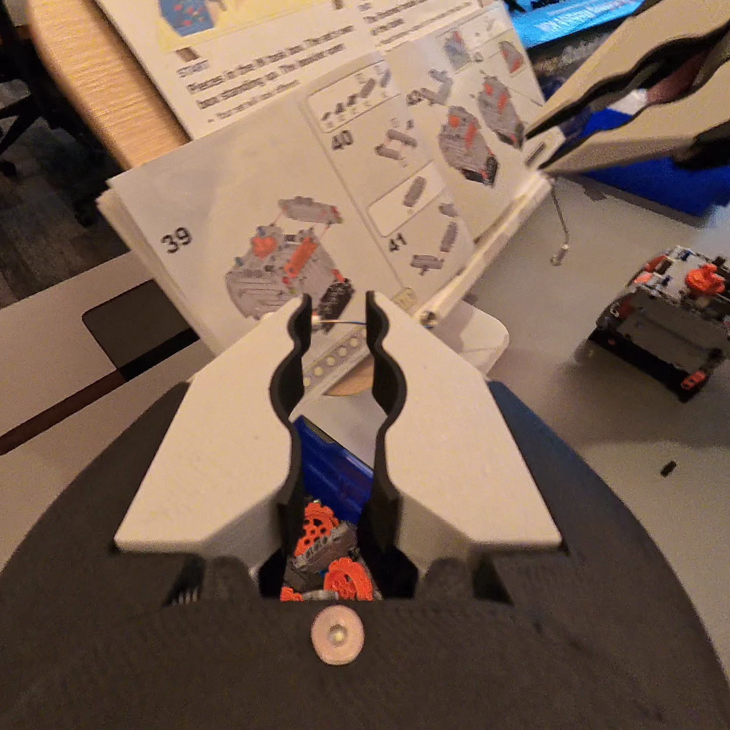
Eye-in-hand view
Q1. Depth comparison between the spot at (684,176) and the open instruction booklet at (273,231): which is farther? Reply in plain English.
A1. Depth comparison of the spot at (684,176) and the open instruction booklet at (273,231): the farther is the spot at (684,176).

Q2. Depth comparison between the spot at (86,0) and the spot at (186,412): which is farther? Reply in plain English.
A2. Depth comparison of the spot at (86,0) and the spot at (186,412): the farther is the spot at (86,0).

Q3. Depth comparison between the spot at (634,312) and the spot at (30,211): which is farther? Reply in plain English.
A3. Depth comparison of the spot at (634,312) and the spot at (30,211): the farther is the spot at (30,211).

